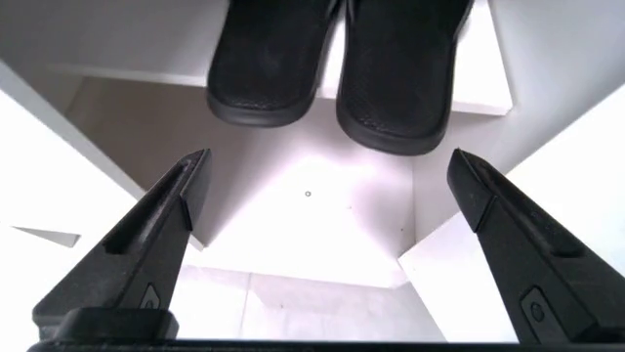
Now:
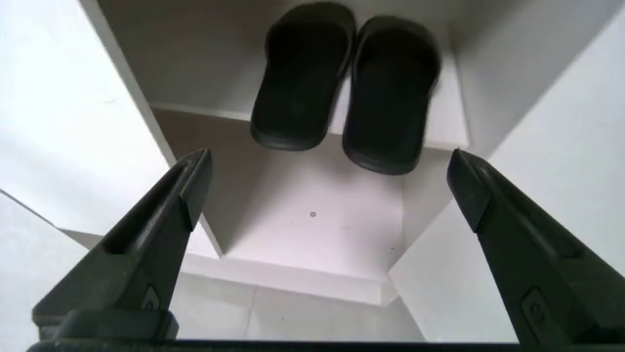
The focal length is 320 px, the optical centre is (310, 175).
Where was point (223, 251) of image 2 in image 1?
[206, 239]
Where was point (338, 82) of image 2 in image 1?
[328, 24]
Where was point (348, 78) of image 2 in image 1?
[341, 18]
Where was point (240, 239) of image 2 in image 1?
[224, 225]
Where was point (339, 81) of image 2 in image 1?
[330, 23]
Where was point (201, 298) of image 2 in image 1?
[192, 287]
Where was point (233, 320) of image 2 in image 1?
[228, 309]
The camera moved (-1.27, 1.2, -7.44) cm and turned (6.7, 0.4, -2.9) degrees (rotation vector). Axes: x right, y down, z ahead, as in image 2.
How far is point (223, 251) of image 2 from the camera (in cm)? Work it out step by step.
In image 1: (206, 239)
Lens distortion: small
Without the rotation = (206, 239) rotated by (-6.7, -0.4, 2.9) degrees = (196, 274)
Parallax in x = 196 - 223 = -27 px
Pixels from centre = 196 - 310 = -114 px
Depth = (focal length × move right - pixels from centre × move ahead) / parallax = (320 × (-1.27) - (-114) × (-7.44)) / (-27) = (-406.4 - 848.16) / (-27) = -1254.56 / (-27) = 46.5 cm
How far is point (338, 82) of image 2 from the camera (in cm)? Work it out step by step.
In image 1: (328, 24)
Lens distortion: small
Without the rotation = (328, 24) rotated by (-6.7, -0.4, 2.9) degrees = (331, 69)
Parallax in y = 69 - 82 = -13 px
Pixels from centre = 69 - 175 = -106 px
Depth = (focal length × move down - pixels from centre × move ahead) / parallax = (320 × 1.2 - (-106) × (-7.44)) / (-13) = (384 - 788.64) / (-13) = -404.64 / (-13) = 31.1 cm
